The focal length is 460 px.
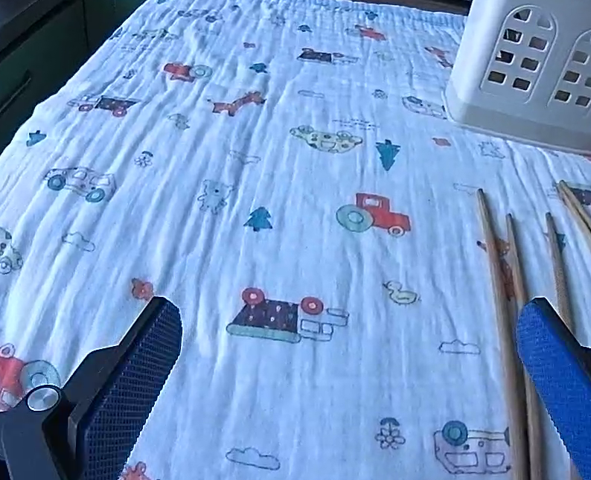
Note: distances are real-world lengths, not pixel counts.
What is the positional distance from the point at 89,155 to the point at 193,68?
14.4cm

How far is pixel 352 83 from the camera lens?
390 mm

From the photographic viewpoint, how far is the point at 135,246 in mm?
246

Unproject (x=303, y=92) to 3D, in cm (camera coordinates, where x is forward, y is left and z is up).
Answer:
(37.4, -0.5, 12.4)

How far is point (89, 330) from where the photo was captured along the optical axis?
0.686ft

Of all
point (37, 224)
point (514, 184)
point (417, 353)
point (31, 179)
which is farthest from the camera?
point (514, 184)

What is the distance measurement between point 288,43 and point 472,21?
189 mm

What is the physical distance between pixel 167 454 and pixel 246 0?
494 millimetres

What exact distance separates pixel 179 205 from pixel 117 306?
0.252 ft

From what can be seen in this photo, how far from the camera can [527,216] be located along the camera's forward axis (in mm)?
294

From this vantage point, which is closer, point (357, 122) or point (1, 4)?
point (357, 122)

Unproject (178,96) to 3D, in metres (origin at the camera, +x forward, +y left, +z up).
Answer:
(0.351, 0.097, 0.113)

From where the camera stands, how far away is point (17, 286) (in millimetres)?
217

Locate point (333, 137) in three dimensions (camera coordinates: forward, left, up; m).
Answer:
(0.329, -0.028, 0.075)

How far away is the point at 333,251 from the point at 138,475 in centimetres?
15.9

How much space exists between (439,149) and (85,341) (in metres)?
0.28

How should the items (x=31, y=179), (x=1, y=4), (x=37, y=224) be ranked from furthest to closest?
(x=1, y=4) → (x=31, y=179) → (x=37, y=224)

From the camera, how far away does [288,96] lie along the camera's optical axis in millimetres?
367

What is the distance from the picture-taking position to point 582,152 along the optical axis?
0.36m

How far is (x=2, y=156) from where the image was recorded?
284mm

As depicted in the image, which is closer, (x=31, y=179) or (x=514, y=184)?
(x=31, y=179)

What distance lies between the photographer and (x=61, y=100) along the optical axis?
325 mm

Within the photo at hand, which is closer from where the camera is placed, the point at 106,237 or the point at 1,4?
the point at 106,237
